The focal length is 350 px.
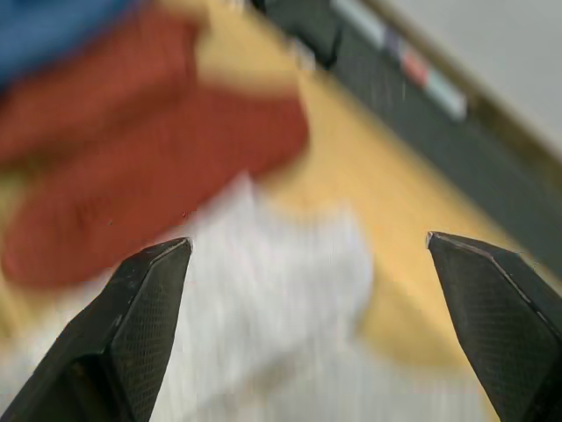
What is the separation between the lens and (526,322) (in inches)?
2.44

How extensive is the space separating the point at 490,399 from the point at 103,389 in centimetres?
8.0

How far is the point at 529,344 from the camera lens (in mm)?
61

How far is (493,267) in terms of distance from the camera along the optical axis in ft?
0.24

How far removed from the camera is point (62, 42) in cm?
22.4

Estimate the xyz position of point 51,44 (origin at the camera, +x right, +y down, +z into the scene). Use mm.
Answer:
(-150, -107, 221)

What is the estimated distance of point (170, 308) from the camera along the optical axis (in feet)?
0.28

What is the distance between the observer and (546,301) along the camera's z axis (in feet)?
0.20

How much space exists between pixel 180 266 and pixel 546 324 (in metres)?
0.08

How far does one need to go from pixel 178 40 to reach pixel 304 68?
0.339ft

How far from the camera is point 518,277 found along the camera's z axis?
68mm

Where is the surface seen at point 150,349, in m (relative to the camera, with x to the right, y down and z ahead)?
(-0.027, 0.030, 0.072)

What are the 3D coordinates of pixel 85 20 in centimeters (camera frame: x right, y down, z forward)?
(-13.0, -12.5, 22.5)

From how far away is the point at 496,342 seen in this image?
0.233 feet

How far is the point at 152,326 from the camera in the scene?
7.3cm

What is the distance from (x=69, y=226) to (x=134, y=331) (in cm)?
18.0
